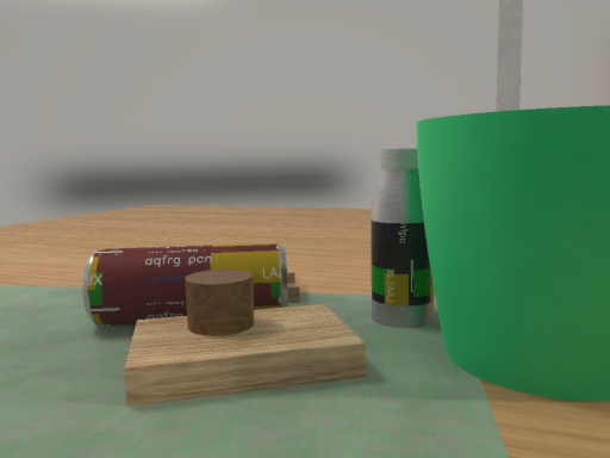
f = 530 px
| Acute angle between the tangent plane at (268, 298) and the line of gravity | 15° |
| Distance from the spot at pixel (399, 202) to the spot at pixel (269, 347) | 5.2 inches |
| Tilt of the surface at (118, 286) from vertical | 13° |
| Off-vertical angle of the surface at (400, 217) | 0° |
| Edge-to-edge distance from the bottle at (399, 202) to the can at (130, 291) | 2.3 inches |
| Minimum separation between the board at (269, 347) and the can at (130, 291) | 0.7 inches |
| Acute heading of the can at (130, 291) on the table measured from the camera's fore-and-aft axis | 85° |
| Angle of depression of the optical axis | 8° |
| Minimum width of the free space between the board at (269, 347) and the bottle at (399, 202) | 1.5 inches |
